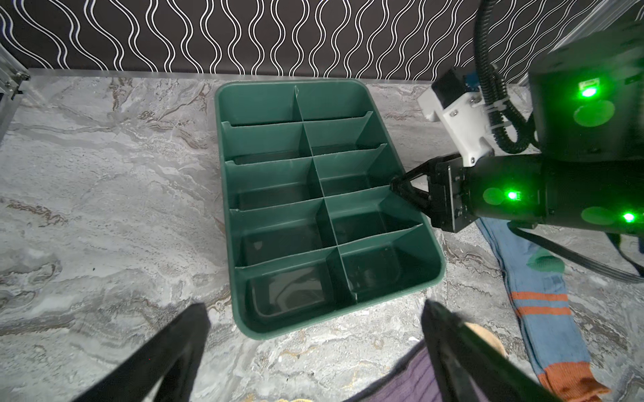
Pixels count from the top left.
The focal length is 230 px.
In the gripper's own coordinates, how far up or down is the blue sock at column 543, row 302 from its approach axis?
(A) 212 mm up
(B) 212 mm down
(B) 212 mm down
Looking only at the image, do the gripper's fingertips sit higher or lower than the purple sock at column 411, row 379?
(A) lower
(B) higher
(B) higher
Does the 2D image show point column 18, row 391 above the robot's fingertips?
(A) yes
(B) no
(B) no
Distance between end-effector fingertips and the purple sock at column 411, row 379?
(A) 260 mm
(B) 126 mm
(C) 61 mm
(A) 260 mm
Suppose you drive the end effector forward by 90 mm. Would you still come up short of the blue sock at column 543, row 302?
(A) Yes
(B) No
(A) Yes
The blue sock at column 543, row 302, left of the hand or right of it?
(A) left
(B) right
(B) right
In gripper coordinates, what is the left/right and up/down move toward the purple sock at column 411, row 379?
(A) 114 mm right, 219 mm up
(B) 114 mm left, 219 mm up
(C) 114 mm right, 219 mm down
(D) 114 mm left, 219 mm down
(C) 114 mm right, 219 mm down
